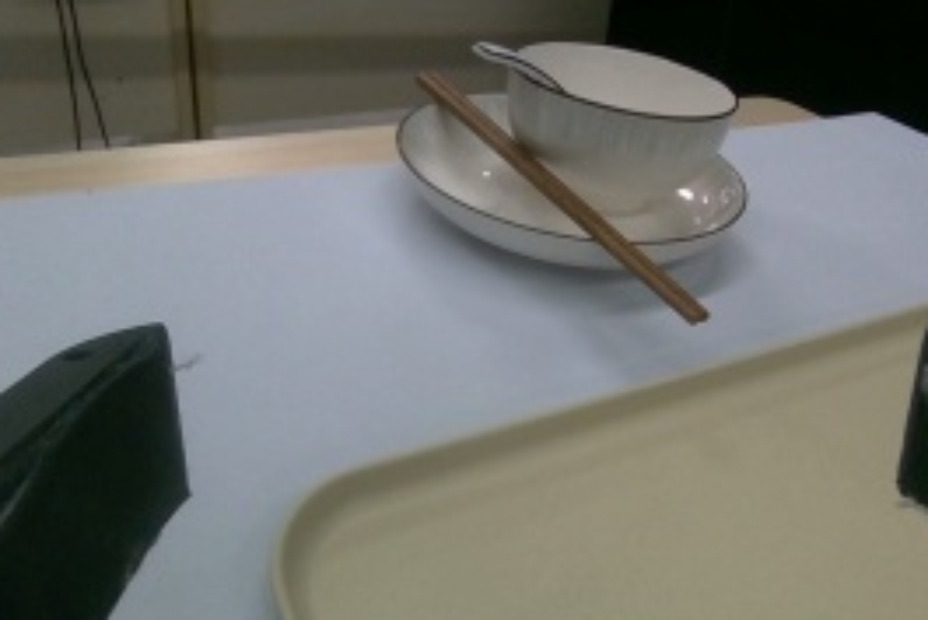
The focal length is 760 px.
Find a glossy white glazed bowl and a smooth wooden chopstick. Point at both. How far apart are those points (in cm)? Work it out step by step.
Glossy white glazed bowl: at (628, 131), depth: about 33.5 cm
Smooth wooden chopstick: at (565, 204), depth: about 33.3 cm
Gap across the image: about 4.3 cm
Depth gap = 33.5 - 33.3 = 0.2 cm
Straight-line distance = sqrt(gap across the image^2 + depth gap^2) = sqrt(4.3^2 + 0.2^2) = 4.3 cm
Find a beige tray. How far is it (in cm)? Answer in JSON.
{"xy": [653, 555], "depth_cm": 22.1}
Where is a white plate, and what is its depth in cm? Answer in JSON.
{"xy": [432, 148], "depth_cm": 41.3}
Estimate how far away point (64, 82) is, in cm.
130.9
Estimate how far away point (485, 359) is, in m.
0.293
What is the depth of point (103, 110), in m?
1.376
